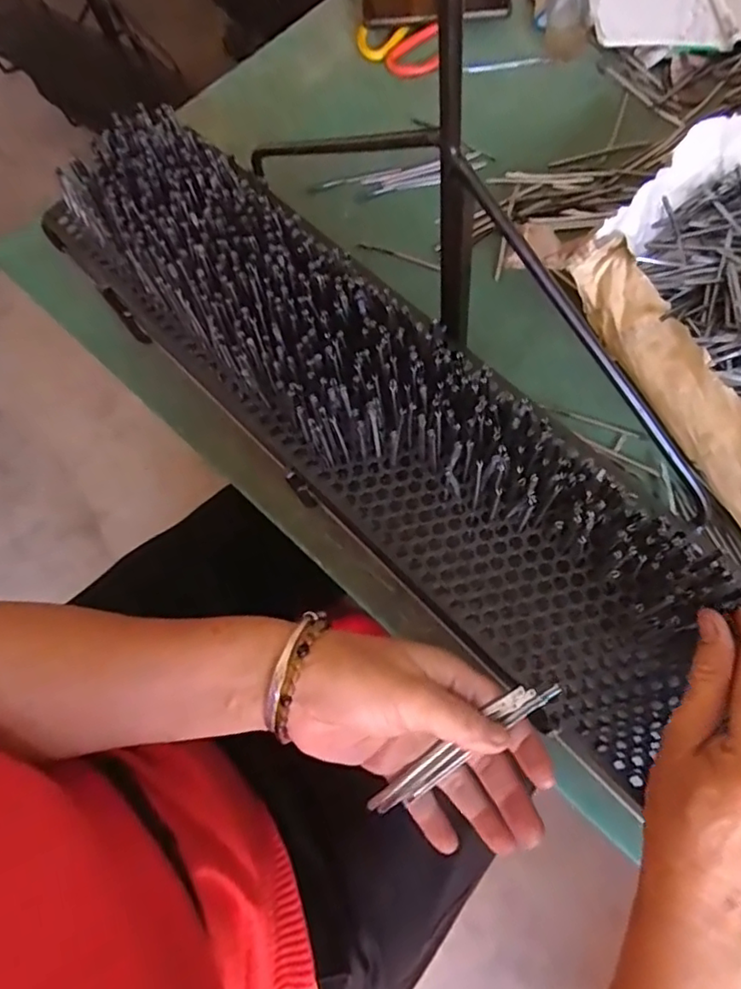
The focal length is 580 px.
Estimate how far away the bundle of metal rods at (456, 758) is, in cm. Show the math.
Opposite edges: (378, 813), (555, 684)
Real span: about 11.7 cm
Span in pixels = sqrt((555 - 378)^2 + (813 - 684)^2) = 219 px
Distance from the camera = focal length * real span / span in pixels = 580 * 11.7 / 219 = 31.0 cm
